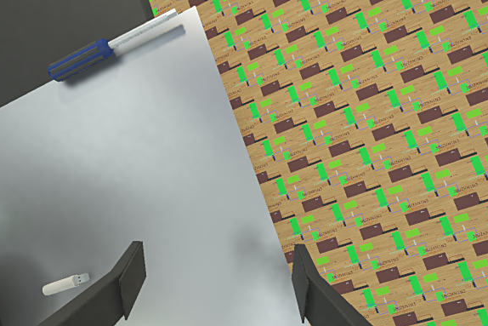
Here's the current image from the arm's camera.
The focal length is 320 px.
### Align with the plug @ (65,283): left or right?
left

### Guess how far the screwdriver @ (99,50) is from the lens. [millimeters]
327

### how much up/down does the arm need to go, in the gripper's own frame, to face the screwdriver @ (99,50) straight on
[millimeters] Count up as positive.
113

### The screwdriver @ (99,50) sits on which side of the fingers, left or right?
left

